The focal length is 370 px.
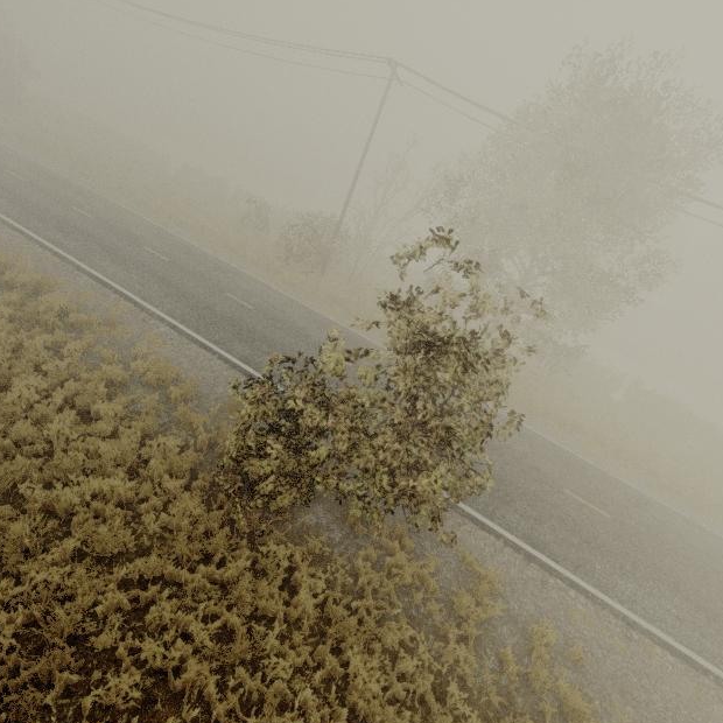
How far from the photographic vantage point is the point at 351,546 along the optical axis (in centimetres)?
786

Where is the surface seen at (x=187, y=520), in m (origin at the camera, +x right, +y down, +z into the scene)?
(-3.24, 2.96, 6.86)

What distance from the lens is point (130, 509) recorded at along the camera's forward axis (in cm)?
699

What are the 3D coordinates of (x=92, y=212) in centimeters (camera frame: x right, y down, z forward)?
(-1354, -747, 1875)

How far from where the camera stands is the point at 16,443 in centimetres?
729

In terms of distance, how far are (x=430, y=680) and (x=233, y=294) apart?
14755mm

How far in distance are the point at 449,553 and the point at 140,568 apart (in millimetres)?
6334

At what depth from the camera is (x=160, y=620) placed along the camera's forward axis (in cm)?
567

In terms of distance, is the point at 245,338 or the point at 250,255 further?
the point at 250,255

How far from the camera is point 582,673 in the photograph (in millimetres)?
7277

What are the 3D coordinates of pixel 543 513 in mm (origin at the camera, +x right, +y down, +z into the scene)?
(5318, 4449, 10887)

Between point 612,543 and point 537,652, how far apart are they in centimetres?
538

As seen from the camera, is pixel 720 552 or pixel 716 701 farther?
pixel 720 552

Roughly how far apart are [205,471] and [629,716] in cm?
933

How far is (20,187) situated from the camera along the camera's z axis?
59.5 feet

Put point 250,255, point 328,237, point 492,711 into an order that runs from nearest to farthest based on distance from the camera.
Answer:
1. point 492,711
2. point 250,255
3. point 328,237

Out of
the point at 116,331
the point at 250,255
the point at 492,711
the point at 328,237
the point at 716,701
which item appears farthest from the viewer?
the point at 328,237

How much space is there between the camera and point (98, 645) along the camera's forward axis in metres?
5.05

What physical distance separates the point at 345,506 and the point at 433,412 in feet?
14.2

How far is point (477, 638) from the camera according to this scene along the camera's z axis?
7.11 meters

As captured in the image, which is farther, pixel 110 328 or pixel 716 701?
pixel 110 328

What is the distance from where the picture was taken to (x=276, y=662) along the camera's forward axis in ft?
18.9
